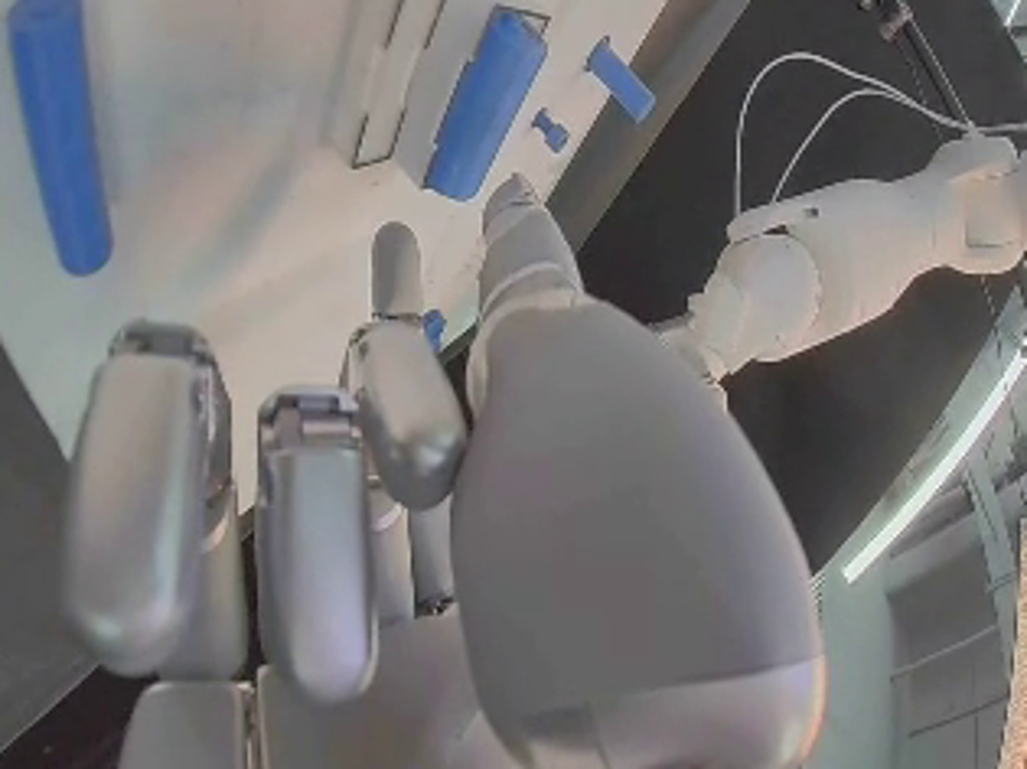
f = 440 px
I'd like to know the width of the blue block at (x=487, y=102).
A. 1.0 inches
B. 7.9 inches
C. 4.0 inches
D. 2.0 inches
A.
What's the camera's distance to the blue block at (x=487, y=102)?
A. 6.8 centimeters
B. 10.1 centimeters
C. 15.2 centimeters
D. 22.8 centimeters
C.
